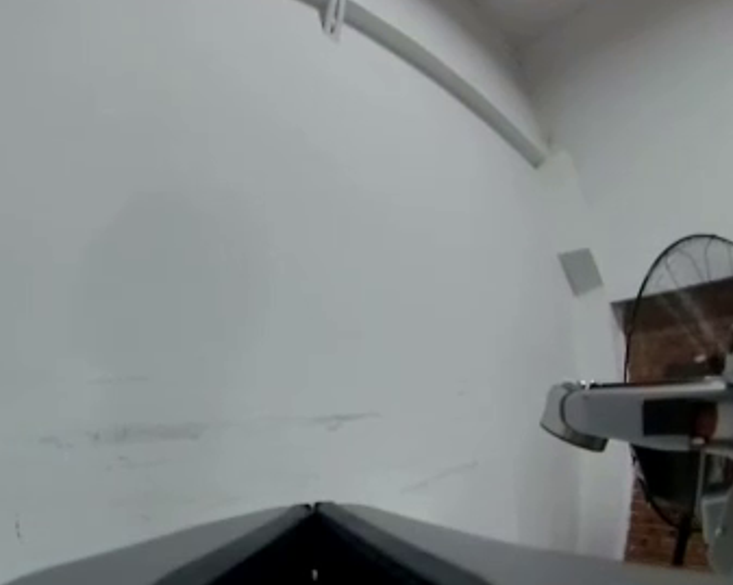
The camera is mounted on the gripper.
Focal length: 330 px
depth of the plain white wall at pixel (144, 231)
Answer in millimeters. No need to be exact. Leave out the unit. -> 374
I need to know: is the spot at pixel (266, 175) nearer the camera than the spot at pixel (318, 48) is? -> Yep.
If I'm looking through this camera, how far away is the spot at pixel (431, 262) in millimeters? No need to be exact. Leave out the unit. -> 762
Range to the spot at pixel (153, 473) in millimeters? No need to be exact. Leave out the unit. -> 297
Compute the depth of the spot at pixel (259, 383) in camera coordinates. Answer in millimeters. No need to be exact. Leave out the unit. -> 423
